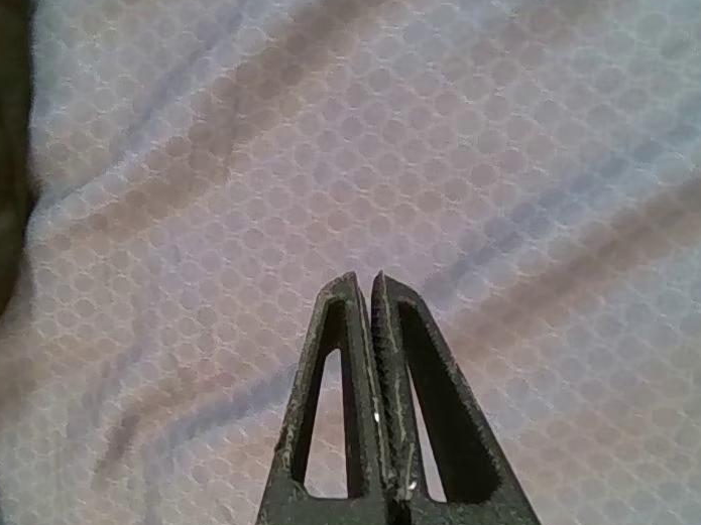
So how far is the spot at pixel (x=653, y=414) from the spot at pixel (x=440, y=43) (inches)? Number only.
5.3
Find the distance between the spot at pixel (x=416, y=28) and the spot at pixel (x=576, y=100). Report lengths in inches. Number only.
2.1
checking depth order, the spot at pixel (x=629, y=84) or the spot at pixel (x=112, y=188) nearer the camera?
spot at pixel (x=629, y=84)
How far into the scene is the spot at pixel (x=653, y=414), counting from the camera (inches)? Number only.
8.2
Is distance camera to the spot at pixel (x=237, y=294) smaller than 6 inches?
No
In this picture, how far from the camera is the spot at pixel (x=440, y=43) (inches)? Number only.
8.3
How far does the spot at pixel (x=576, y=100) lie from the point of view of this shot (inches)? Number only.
8.0
